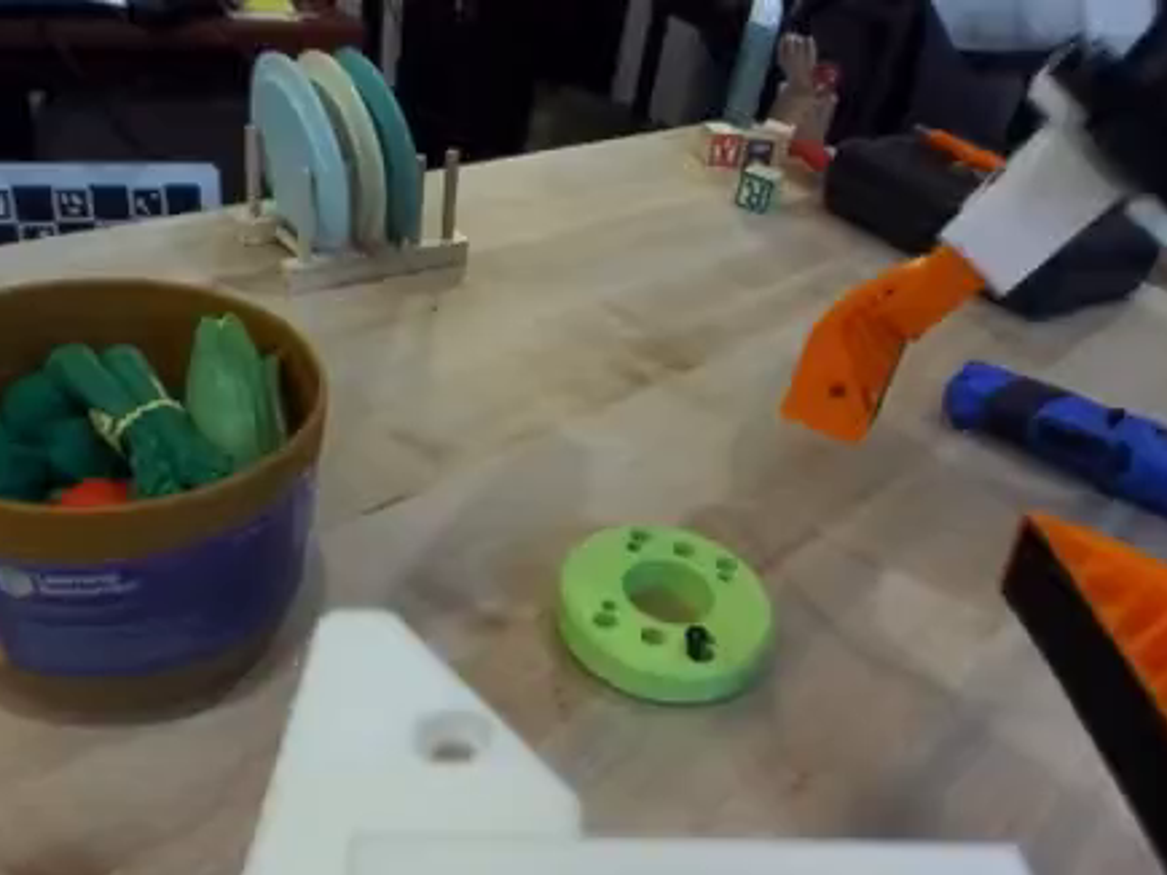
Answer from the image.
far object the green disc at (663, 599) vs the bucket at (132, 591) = green disc
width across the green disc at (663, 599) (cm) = 8.7
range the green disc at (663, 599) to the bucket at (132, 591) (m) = 0.213
